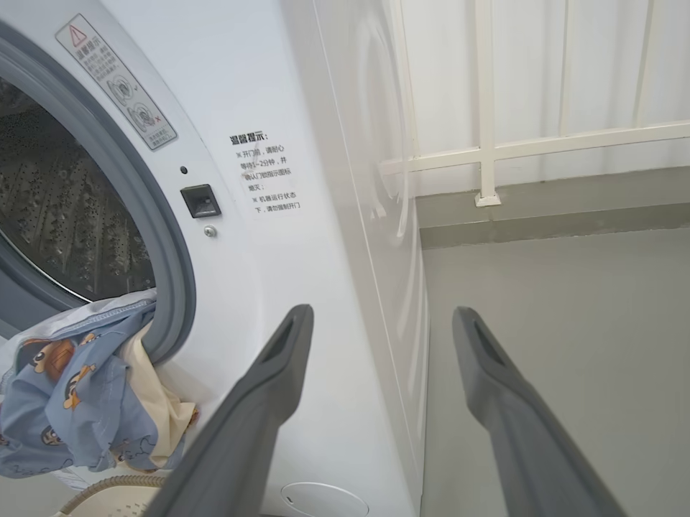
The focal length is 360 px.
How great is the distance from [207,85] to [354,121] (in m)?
0.097

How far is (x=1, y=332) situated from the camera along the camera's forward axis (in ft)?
1.237

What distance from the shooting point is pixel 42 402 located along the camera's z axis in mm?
318

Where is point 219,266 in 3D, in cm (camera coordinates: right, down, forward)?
(-9.1, 0.6, 26.4)

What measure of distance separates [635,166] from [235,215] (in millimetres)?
1163

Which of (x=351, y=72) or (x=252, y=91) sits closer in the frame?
(x=252, y=91)

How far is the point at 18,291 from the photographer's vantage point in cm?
40.0

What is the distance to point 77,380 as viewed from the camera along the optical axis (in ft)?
0.965

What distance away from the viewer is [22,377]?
1.030 ft

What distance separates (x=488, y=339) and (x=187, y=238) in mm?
229

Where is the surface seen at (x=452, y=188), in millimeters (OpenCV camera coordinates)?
(313, -202, 1008)

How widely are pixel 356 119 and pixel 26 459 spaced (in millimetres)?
412

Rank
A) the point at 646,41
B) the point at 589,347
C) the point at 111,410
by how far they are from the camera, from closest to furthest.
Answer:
1. the point at 111,410
2. the point at 589,347
3. the point at 646,41

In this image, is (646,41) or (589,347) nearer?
(589,347)

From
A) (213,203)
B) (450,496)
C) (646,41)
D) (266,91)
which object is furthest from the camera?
(646,41)

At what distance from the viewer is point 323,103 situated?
0.617 ft

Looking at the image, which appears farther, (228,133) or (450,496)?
(450,496)

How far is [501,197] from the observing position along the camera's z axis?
1.000 meters

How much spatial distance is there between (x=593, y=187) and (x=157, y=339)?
1089mm

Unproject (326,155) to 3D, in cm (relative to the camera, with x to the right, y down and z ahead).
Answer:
(-1.0, -5.6, 19.3)

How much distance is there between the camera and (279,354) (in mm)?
85

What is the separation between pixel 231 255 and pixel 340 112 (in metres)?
0.123

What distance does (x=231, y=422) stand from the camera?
0.220 feet
